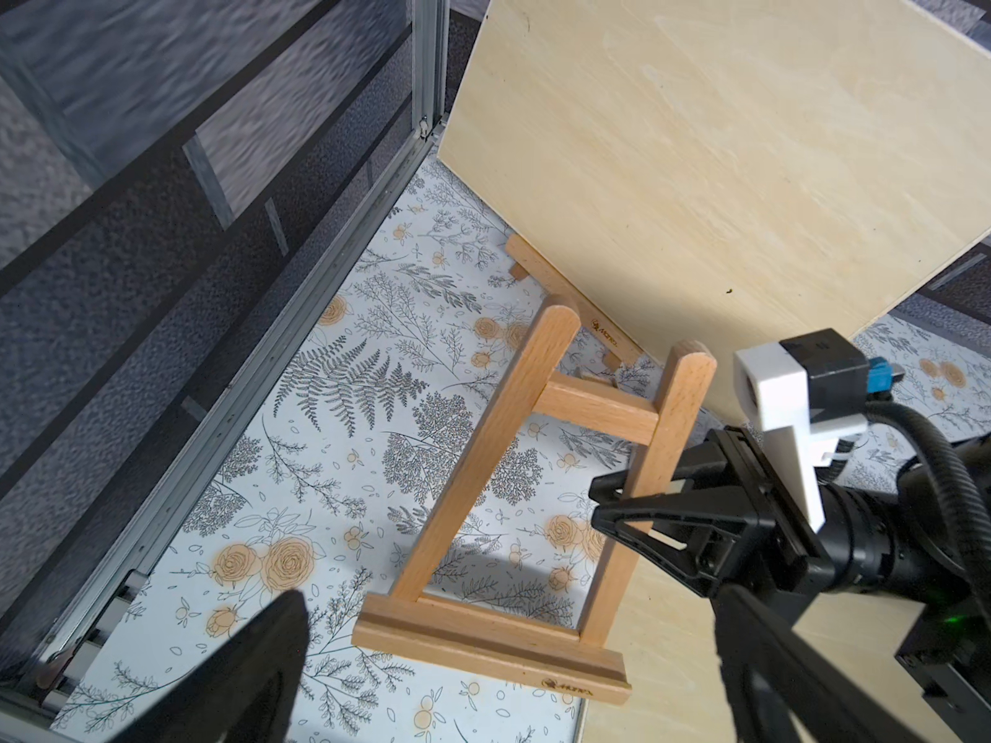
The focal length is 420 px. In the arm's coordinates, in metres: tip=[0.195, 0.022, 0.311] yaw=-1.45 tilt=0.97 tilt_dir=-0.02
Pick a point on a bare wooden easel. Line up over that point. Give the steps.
Bare wooden easel: pixel (416, 625)
Where the gripper would land: (445, 605)
Error right in the picture ≈ -0.018 m
Error up in the picture ≈ -0.010 m
Picture right, in the arm's axes = (cos(yaw), sin(yaw)) = (cos(-1.45), sin(-1.45)) = (0.121, -0.993)
Picture up, in the arm's axes = (-sin(yaw), cos(yaw)) = (0.993, 0.121)
Move = error right × picture right + error up × picture up = -0.018 × (0.121, -0.993) + (-0.010) × (0.993, 0.121) = (-0.012, 0.017) m
Target = tip + move = (0.195, 0.022) + (-0.012, 0.017) = (0.183, 0.039) m
Length of the move = √((-0.012)² + 0.017²) = 0.021 m
Lined up to begin with (within 0.02 m)? 0.021 ≥ 0.02, so no
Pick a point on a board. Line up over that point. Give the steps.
Board: pixel (746, 163)
Where the gripper would land: (445, 605)
Error right in the picture ≈ 0.217 m
Error up in the picture ≈ 0.302 m
Picture right, in the arm's axes = (cos(yaw), sin(yaw)) = (cos(-1.45), sin(-1.45)) = (0.121, -0.993)
Picture up, in the arm's axes = (-sin(yaw), cos(yaw)) = (0.993, 0.121)
Move = error right × picture right + error up × picture up = 0.217 × (0.121, -0.993) + 0.302 × (0.993, 0.121) = (0.326, -0.179) m
Target = tip + move = (0.195, 0.022) + (0.326, -0.179) = (0.521, -0.157) m
Length of the move = √(0.326² + (-0.179)²) = 0.372 m
Lined up to begin with (within 0.02 m)? 0.372 ≥ 0.02, so no
